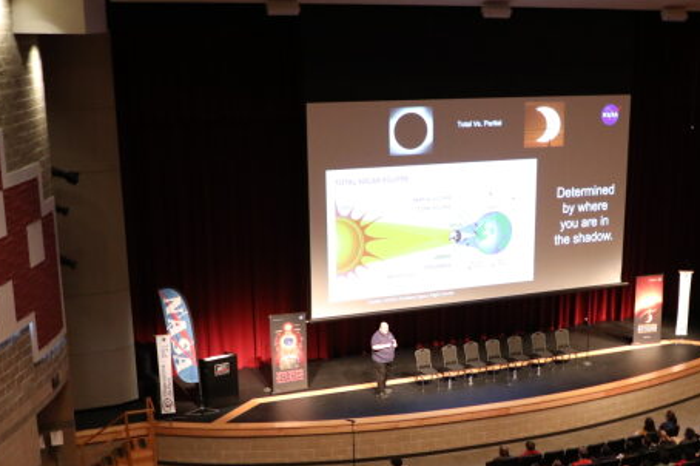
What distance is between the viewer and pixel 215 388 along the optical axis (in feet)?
53.9

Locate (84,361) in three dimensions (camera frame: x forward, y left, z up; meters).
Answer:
(16.51, 4.13, -2.05)

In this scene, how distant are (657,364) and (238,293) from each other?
7.65 meters

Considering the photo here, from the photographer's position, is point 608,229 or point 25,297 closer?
point 25,297

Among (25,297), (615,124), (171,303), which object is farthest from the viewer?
(615,124)

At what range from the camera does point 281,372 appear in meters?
16.8

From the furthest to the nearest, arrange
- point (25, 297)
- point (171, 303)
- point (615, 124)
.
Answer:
point (615, 124) → point (171, 303) → point (25, 297)

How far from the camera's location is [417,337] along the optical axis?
19.2m

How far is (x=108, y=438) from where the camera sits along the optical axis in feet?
49.8

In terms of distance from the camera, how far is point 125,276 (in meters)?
16.7

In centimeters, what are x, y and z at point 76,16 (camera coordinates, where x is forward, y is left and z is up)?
(1354, 335, 265)

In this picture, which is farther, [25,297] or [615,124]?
[615,124]

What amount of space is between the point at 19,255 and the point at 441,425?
667 centimetres

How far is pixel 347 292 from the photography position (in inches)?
697

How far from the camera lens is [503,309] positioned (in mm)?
19834

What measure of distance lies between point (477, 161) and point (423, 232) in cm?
161

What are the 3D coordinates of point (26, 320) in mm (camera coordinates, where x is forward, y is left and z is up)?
(13407, 4034, -1127)

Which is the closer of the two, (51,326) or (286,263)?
(51,326)

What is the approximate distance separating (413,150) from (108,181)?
5.03 m

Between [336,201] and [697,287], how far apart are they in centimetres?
896

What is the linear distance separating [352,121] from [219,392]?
195 inches

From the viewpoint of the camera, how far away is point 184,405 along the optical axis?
1652 cm

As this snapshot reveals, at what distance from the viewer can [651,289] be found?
62.2 feet
